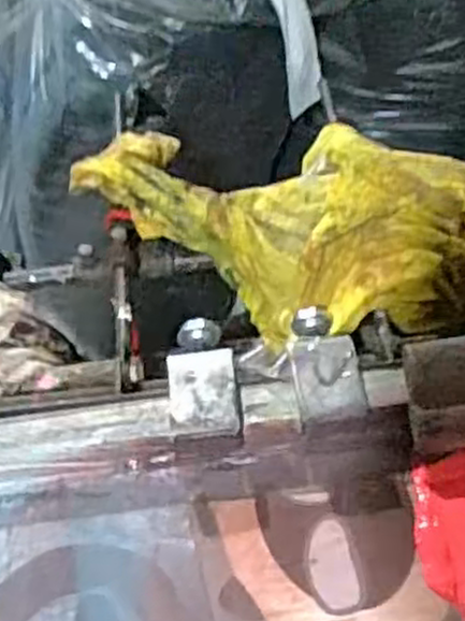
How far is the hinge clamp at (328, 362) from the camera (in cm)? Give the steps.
Opposite edges: (308, 307), (333, 430)
Physical size ~ 10.4 cm
Size in the image = sqrt((333 - 308)**2 + (430 - 307)**2) = 126 px
Focal length ~ 810 px
Distance from the camera = focal length * physical size / size in the image = 810 * 10.4 / 126 = 66.9 cm
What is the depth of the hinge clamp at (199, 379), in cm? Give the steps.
Opposite edges: (200, 317), (205, 438)
Physical size ~ 9.7 cm
Size in the image = sqrt((205 - 200)**2 + (438 - 317)**2) = 121 px
Distance from the camera = focal length * physical size / size in the image = 810 * 9.7 / 121 = 64.9 cm
